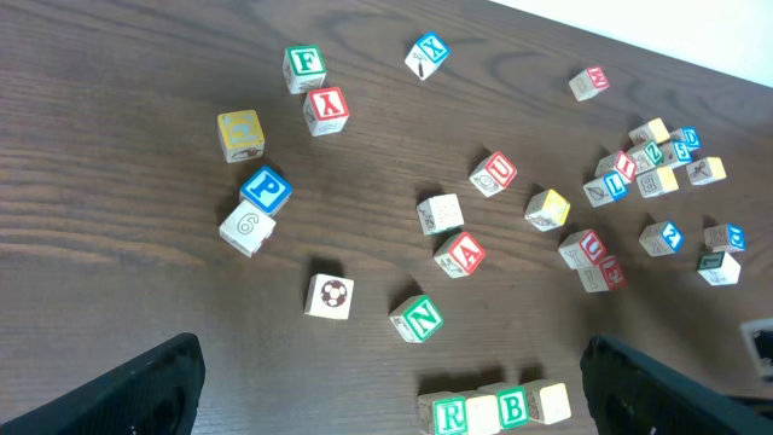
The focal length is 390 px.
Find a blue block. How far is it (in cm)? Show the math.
Pixel: (267, 189)
Endpoints: (252, 178), (283, 203)
Apparent size = √((283 - 252)² + (203 - 178)²) = 40 px
Actual size ≈ 3.0 cm
Distance = focal length · actual size / apparent size = 390 · 3.0 / 40 = 29.2 cm
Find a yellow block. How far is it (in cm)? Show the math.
Pixel: (239, 128)
Endpoints: (220, 132), (260, 126)
Apparent size = √((260 - 220)² + (132 - 126)²) = 40 px
Actual size ≈ 3.0 cm
Distance = focal length · actual size / apparent size = 390 · 3.0 / 40 = 29.2 cm
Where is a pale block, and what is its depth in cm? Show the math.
Pixel: (331, 289)
Endpoints: (308, 293), (351, 301)
Apparent size = √((351 - 308)² + (301 - 293)²) = 44 px
Actual size ≈ 3.4 cm
Distance = focal length · actual size / apparent size = 390 · 3.4 / 44 = 30.1 cm
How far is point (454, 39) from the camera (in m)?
0.47
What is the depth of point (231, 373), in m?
0.29
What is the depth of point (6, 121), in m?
0.28
